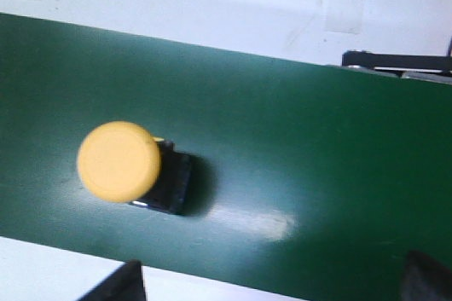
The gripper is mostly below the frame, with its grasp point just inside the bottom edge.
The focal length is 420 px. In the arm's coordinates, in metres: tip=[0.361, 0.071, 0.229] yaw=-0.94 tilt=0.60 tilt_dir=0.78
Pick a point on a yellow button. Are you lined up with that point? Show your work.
Yellow button: at (118, 156)
Going straight down, the gripper lands at: (302, 281)
Offset right in the picture ≈ -0.078 m
Offset up in the picture ≈ 0.059 m
Picture right, in the arm's axes = (cos(yaw), sin(yaw)) = (cos(-0.94), sin(-0.94)) = (0.590, -0.808)
Picture up, in the arm's axes = (-sin(yaw), cos(yaw)) = (0.808, 0.590)
Move = offset right × picture right + offset up × picture up = -0.078 × (0.590, -0.808) + 0.059 × (0.808, 0.590) = (0.002, 0.098) m
New position = tip + move = (0.361, 0.071) + (0.002, 0.098) = (0.363, 0.169) m
Distance to move = √(0.002² + 0.098²) = 0.098 m
Lined up (within 0.02 m)? 0.098 ≥ 0.02, so no
